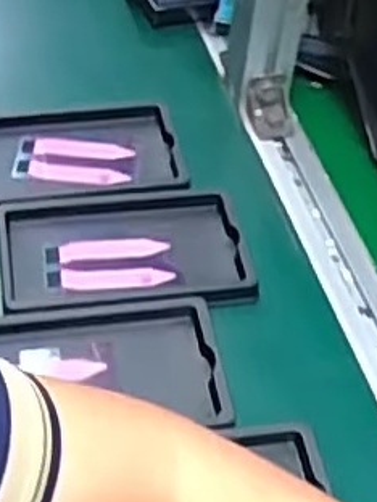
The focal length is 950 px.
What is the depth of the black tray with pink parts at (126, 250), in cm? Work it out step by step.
Opposite edges: (0, 260), (246, 246)
True size: about 16.3 cm
Size in pixels = sqrt((246 - 0)^2 + (260 - 246)^2) = 246 px
Depth = focal length * true size / size in pixels = 950 * 16.3 / 246 = 62.9 cm
